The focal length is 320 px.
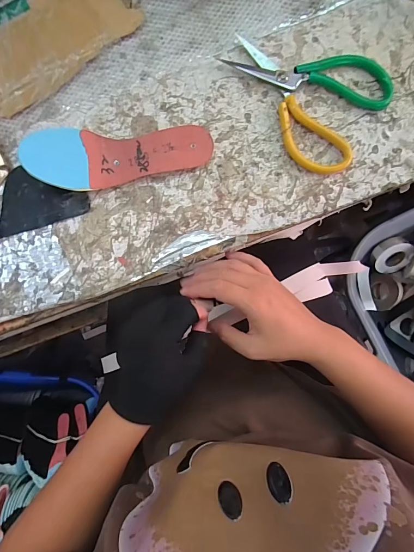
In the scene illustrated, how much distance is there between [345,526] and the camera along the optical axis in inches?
7.46

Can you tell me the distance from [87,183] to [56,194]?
0.043 meters

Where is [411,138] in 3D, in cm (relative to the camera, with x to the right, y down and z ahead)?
(22.9, -15.5, 36.3)

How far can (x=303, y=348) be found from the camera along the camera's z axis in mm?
323

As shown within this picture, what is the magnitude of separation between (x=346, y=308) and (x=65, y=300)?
0.492m

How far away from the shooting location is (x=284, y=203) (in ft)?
1.201

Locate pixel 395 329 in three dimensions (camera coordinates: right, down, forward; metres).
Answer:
(0.428, 0.120, 0.733)

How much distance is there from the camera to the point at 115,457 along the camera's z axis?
31.7cm

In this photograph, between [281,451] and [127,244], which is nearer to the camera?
[281,451]

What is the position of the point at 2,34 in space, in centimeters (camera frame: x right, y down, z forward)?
(-23.8, -28.2, 37.7)

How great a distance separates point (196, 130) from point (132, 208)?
116mm

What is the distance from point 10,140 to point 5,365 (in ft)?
2.782

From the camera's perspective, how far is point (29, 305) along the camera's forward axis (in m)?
0.373

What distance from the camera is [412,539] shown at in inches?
7.10

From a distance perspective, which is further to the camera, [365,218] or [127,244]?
[365,218]

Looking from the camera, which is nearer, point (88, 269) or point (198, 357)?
point (198, 357)

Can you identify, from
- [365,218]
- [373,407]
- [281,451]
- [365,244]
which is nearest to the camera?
[281,451]

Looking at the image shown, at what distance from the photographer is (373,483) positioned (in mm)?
212

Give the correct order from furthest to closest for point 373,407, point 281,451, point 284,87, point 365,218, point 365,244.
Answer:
1. point 365,218
2. point 365,244
3. point 284,87
4. point 373,407
5. point 281,451

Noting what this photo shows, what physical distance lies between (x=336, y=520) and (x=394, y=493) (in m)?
0.045

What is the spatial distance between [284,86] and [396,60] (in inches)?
5.26

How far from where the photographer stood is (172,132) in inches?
14.40

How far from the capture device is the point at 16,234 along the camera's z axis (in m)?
0.378
